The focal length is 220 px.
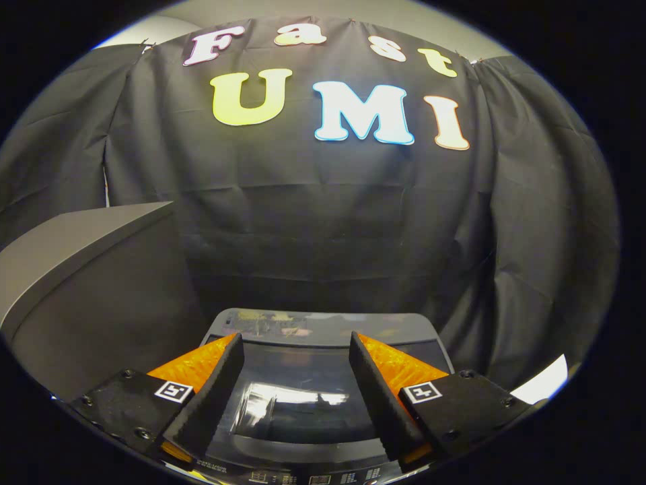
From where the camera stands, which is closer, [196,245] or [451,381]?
[451,381]

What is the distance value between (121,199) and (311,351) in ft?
3.065

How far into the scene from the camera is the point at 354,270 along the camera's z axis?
82.7 centimetres

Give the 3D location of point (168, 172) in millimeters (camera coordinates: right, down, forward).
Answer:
(-577, -316, 649)

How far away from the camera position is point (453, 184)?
74.5 centimetres

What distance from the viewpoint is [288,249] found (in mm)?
793

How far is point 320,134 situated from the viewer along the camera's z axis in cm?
66.9

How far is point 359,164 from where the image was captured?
27.50 inches

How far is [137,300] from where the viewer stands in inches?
6.27

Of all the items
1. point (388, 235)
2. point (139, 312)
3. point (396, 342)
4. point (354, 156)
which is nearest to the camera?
point (139, 312)

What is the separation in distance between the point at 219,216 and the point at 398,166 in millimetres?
683

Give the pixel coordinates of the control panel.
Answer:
[310, 477]

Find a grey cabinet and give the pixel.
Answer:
[89, 269]

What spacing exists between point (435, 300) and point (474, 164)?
0.742m

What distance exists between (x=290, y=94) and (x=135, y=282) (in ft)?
2.686

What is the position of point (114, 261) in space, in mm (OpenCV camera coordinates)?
(-189, 17, 133)

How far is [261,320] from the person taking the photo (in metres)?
0.311

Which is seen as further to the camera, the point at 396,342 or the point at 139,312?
the point at 396,342

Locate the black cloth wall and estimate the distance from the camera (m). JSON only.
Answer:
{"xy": [337, 222], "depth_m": 0.760}

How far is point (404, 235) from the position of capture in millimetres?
793

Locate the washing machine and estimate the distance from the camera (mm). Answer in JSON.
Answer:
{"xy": [323, 322], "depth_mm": 314}
